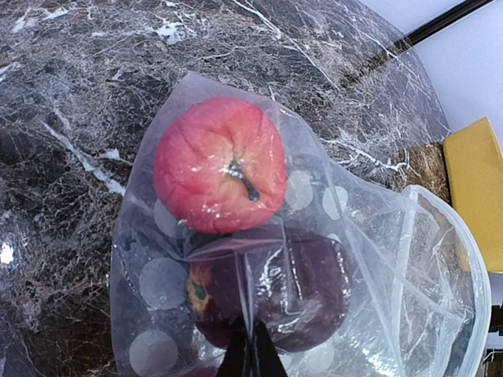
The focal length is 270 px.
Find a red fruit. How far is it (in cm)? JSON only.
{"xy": [221, 170], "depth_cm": 10.7}
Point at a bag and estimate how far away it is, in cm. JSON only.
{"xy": [367, 247], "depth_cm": 22.8}
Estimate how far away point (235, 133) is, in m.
0.11
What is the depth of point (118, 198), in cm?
13.7
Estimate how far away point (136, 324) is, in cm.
12.4
